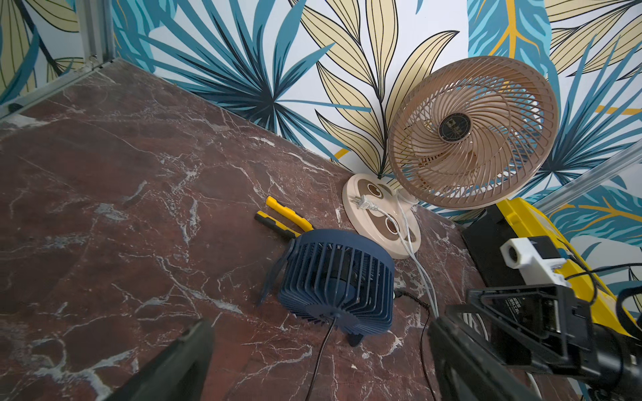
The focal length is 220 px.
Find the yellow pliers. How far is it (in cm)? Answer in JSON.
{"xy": [286, 212], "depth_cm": 38.2}
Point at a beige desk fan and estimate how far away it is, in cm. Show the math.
Position in the image: (473, 127)
Edges: (412, 90), (482, 207)
Span in the image = sqrt((482 - 412)^2 + (207 - 90)^2) = 136 px
True span: about 23.3 cm
Distance = focal length * true span / span in the image = 220 * 23.3 / 136 = 37.7 cm
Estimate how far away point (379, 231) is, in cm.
46.3
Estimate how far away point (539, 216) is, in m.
0.60
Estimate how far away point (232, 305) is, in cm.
26.9
